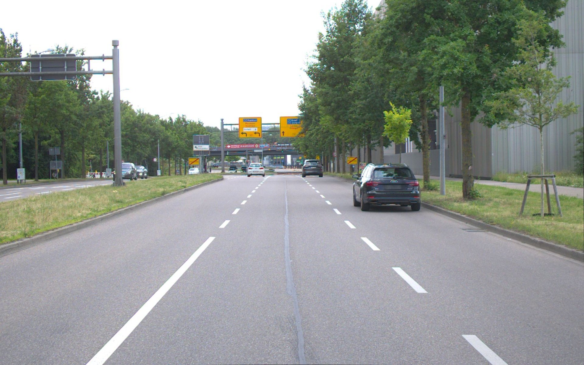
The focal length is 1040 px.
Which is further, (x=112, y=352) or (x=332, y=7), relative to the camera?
(x=332, y=7)

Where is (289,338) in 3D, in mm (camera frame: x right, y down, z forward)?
(-6, 1365, 8976)

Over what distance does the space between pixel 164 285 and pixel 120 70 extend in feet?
127

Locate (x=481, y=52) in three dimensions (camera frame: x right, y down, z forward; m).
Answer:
(5.98, -3.91, 32.54)

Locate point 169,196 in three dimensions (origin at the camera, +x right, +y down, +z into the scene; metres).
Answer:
(-4.35, 0.65, 37.65)

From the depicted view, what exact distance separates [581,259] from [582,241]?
4.26ft

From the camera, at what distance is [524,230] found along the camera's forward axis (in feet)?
69.4

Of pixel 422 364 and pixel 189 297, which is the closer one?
pixel 422 364

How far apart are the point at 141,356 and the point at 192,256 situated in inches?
331

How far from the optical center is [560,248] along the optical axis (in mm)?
17880

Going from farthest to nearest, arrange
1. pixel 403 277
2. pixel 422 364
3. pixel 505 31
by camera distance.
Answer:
pixel 505 31 → pixel 403 277 → pixel 422 364

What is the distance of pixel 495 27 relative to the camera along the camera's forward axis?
32534 millimetres

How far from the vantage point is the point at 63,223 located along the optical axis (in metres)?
21.2

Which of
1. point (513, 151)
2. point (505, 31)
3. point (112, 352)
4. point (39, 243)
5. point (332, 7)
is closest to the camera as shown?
point (112, 352)

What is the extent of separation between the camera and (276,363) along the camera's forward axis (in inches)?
310

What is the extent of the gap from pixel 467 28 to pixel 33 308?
2440 centimetres

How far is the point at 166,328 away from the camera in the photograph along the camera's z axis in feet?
30.7

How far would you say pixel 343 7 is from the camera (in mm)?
75142

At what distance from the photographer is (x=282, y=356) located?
817cm

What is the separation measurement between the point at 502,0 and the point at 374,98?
100 feet

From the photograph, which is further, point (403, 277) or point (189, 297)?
point (403, 277)

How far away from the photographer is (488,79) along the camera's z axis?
32025mm

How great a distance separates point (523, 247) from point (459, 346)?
10318 millimetres
